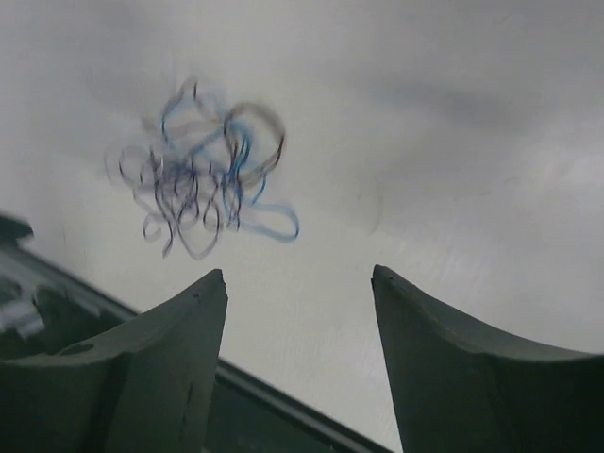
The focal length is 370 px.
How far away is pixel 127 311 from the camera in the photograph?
18.88 inches

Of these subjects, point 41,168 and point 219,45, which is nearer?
point 219,45

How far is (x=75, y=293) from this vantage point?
20.48 inches

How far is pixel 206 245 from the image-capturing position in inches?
14.74

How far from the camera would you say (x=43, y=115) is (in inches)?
17.03

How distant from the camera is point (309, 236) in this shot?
314 mm

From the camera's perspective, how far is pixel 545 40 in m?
0.202

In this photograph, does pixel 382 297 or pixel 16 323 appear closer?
pixel 382 297

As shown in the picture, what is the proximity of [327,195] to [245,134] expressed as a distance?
0.287 ft

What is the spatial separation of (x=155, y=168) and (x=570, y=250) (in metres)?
0.358

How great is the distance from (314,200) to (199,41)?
0.536ft

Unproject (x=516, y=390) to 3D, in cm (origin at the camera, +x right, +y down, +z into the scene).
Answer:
(3.0, 2.2, 5.2)

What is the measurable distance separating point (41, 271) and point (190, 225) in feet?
1.084

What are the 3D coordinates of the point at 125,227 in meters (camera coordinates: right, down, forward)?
(-0.207, -0.004, 0.426)

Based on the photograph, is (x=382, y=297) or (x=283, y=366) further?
(x=283, y=366)

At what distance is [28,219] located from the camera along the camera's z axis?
0.525m

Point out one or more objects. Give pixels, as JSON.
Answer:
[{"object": "Cables", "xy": [203, 189]}]

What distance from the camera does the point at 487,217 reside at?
24.5 cm
